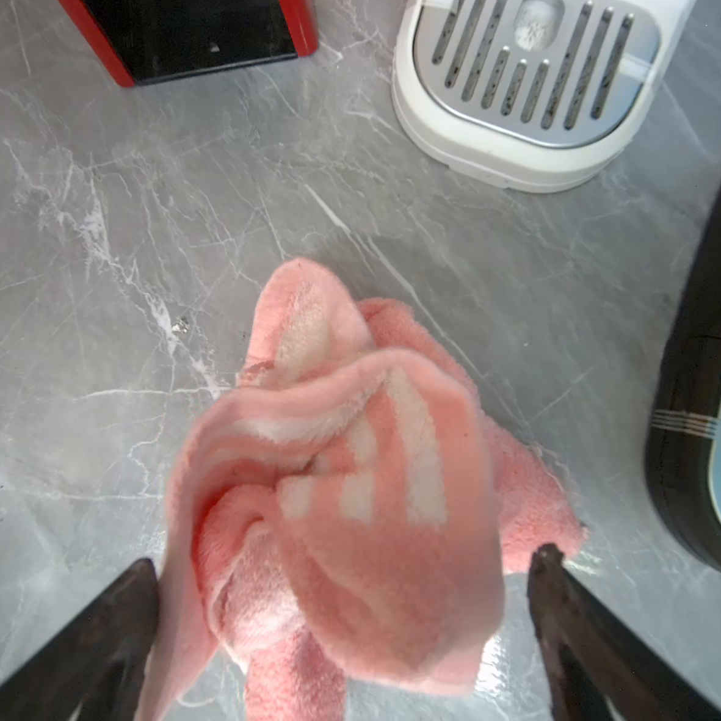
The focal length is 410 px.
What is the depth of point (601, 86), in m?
0.183
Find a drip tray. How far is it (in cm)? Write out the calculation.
Position in the image: (533, 60)
Edge pixels: (418, 21), (639, 91)
Span in the image = √((639 - 418)² + (91 - 21)²) = 232 px
Physical span ≈ 10.3 cm
Depth = focal length × physical span / span in the image = 410 × 10.3 / 232 = 18.2 cm
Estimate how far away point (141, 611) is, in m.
0.085
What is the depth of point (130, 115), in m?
0.220
